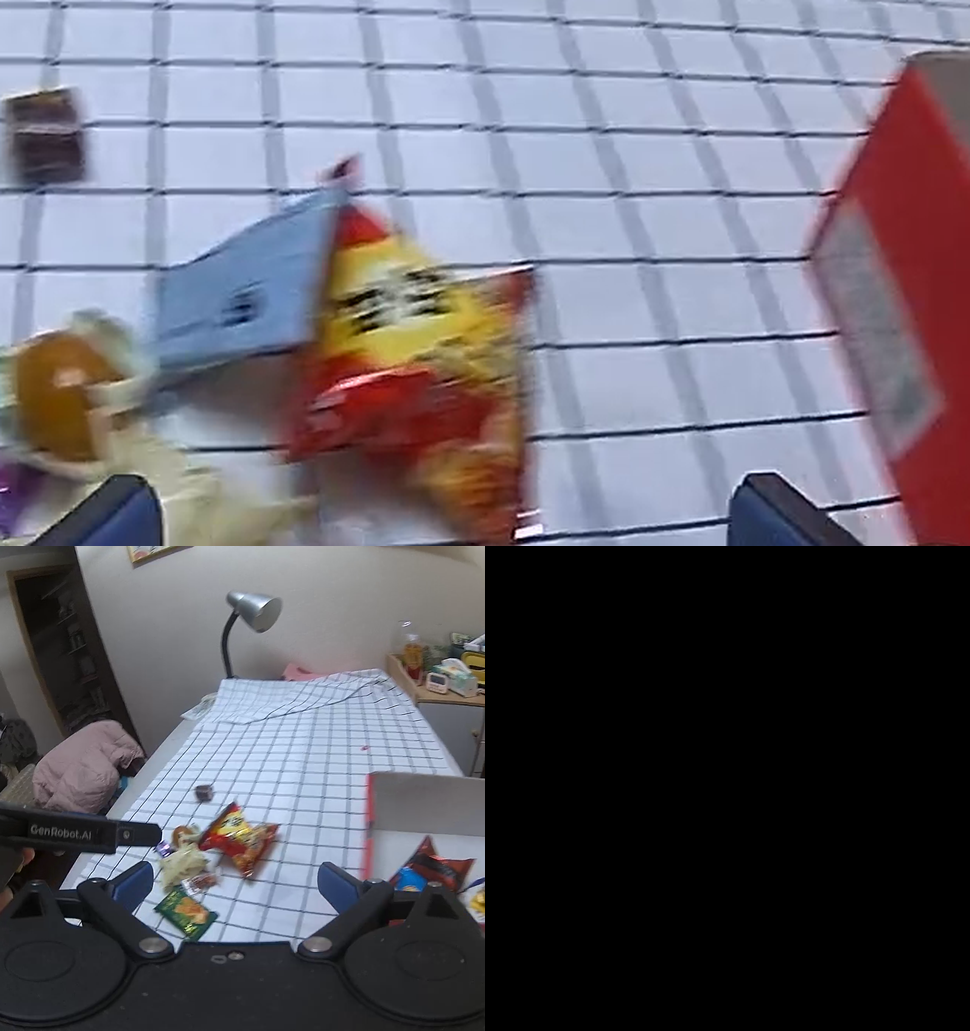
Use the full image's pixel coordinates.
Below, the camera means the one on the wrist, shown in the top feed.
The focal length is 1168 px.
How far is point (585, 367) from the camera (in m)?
0.42
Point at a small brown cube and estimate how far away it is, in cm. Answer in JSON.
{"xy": [44, 135], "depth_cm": 41.7}
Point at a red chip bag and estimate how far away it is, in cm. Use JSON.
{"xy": [420, 371], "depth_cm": 32.6}
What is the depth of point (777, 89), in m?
0.55
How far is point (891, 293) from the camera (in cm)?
40.6
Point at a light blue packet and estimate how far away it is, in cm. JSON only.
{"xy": [240, 295], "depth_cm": 36.3}
